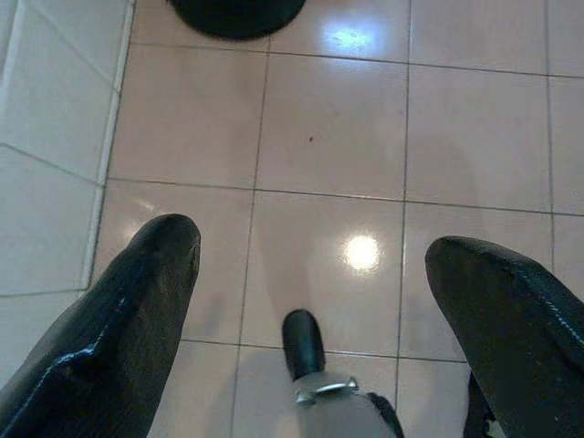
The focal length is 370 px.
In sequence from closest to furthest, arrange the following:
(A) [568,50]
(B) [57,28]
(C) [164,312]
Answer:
(C) [164,312], (B) [57,28], (A) [568,50]

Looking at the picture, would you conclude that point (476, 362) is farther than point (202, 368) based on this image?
No

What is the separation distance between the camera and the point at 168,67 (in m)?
0.734

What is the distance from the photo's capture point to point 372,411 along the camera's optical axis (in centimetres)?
28.2

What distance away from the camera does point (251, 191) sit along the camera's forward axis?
704 mm

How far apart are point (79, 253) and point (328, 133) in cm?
49.4

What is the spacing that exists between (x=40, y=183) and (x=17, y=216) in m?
0.061

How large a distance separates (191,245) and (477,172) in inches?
29.16

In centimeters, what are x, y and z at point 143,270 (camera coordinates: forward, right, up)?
(7.0, -2.8, -1.0)

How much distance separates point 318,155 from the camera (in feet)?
2.350

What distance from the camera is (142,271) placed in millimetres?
69

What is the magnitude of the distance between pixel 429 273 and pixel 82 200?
66.6 cm

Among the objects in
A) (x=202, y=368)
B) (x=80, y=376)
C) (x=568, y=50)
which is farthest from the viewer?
(x=568, y=50)

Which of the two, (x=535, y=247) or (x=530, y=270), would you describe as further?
(x=535, y=247)

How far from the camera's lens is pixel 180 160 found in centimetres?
70.7

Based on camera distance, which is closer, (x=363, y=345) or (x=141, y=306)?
(x=141, y=306)

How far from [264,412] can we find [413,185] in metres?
0.494

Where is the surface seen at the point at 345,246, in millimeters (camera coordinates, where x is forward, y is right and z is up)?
(692, 93, -51)

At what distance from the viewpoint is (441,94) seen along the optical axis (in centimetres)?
74.4

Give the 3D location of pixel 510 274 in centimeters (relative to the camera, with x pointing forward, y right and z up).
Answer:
(7.1, 4.1, -1.1)

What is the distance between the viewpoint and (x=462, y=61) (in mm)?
756

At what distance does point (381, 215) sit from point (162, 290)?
658 millimetres

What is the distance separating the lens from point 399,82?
74.5 cm
